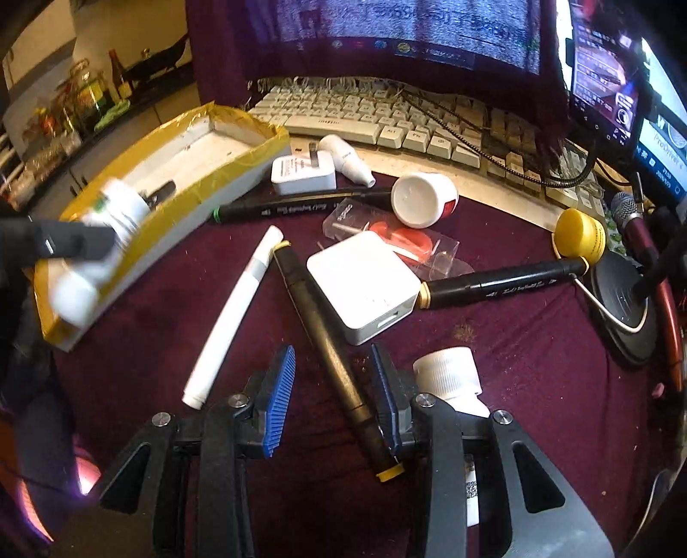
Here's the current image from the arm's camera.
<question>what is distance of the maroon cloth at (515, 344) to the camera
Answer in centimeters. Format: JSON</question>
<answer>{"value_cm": 12.6}</answer>
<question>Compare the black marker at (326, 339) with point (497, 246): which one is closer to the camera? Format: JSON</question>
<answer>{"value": "black marker at (326, 339)"}</answer>
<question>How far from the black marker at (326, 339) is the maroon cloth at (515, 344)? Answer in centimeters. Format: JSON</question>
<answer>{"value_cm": 11.2}</answer>
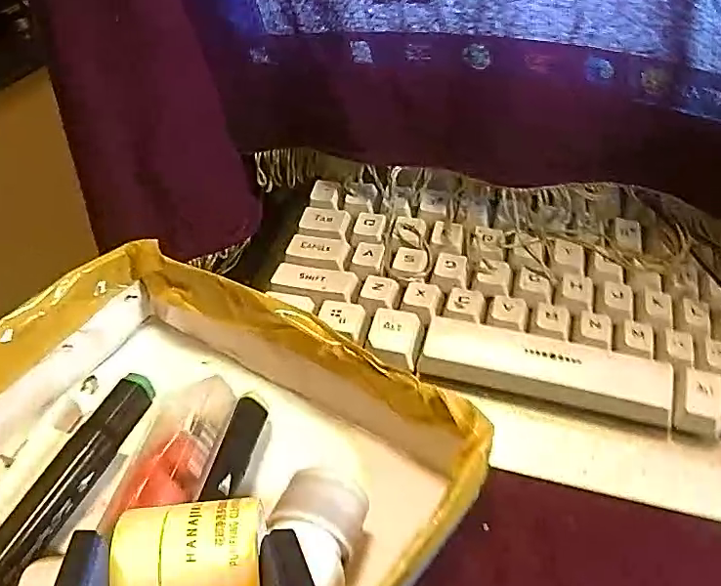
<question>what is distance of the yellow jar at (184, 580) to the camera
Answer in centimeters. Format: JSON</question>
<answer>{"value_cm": 10.3}</answer>
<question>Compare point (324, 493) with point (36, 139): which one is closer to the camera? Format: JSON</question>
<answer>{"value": "point (324, 493)"}</answer>
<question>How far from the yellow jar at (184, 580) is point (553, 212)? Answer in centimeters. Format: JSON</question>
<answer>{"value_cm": 23.1}</answer>
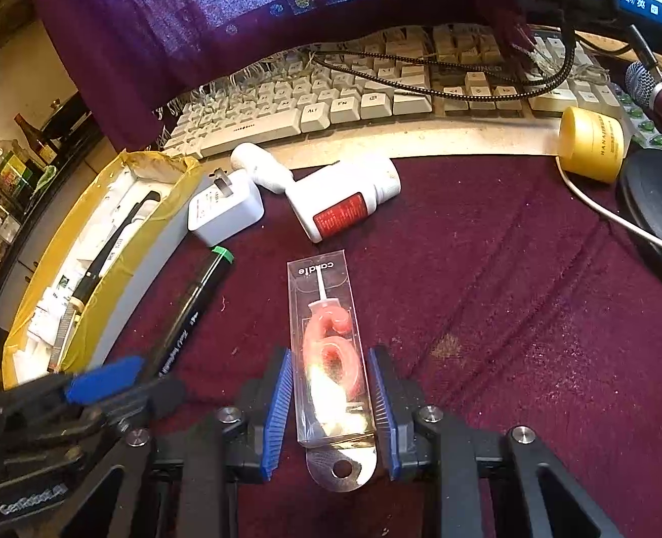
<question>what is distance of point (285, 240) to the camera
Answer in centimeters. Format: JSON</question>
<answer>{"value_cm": 18.6}</answer>
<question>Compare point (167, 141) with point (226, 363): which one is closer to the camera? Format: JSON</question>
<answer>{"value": "point (226, 363)"}</answer>
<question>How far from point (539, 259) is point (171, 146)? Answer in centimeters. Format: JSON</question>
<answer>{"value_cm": 34.8}</answer>
